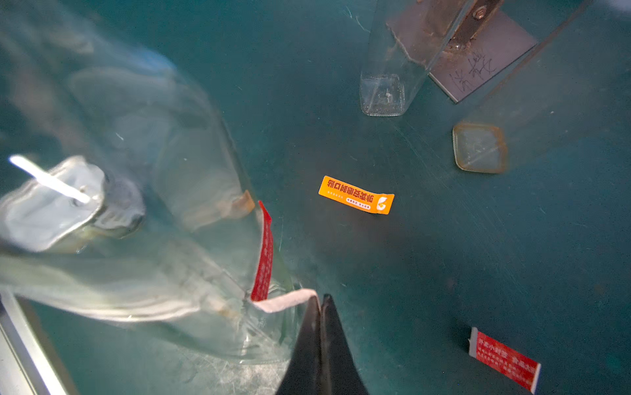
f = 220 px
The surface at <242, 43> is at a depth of 30 cm.
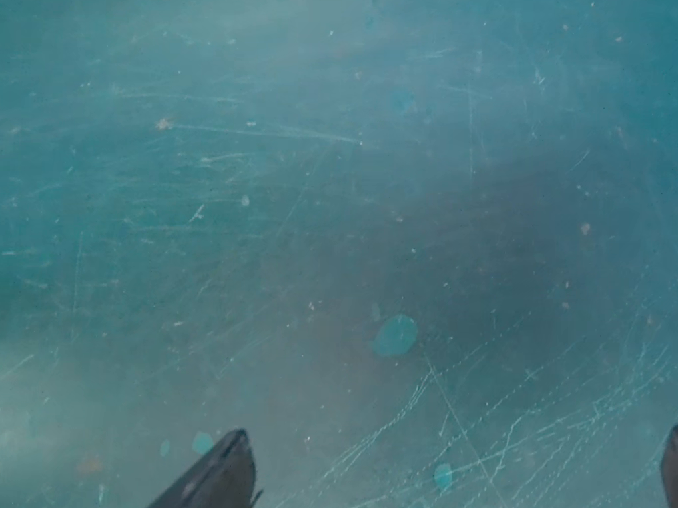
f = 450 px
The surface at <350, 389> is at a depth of 20 cm.
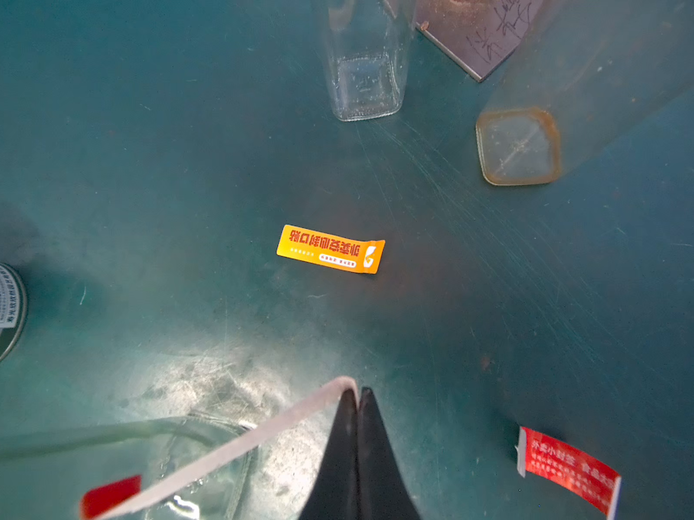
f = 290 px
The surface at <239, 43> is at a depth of 24 cm.
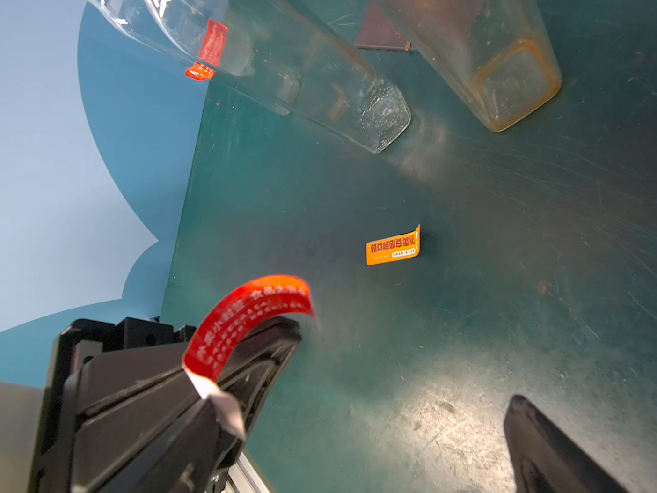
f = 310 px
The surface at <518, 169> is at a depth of 22 cm.
